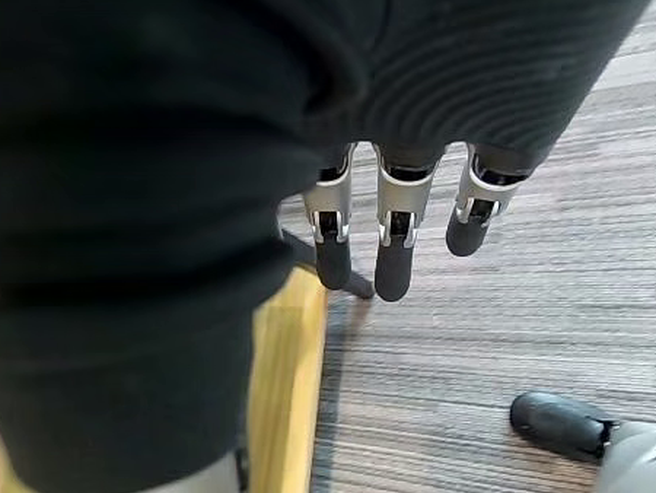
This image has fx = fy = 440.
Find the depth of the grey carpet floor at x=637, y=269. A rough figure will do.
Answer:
49 centimeters
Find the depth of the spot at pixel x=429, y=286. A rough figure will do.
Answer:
61 centimeters
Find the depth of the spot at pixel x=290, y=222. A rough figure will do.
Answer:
75 centimeters
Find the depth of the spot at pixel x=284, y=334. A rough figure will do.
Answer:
57 centimeters
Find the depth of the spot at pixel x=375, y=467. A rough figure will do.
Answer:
57 centimeters
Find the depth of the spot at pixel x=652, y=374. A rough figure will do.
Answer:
45 centimeters
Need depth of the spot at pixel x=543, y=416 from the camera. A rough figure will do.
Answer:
48 centimeters
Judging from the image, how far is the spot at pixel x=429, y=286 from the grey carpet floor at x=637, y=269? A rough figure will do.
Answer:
25 centimeters
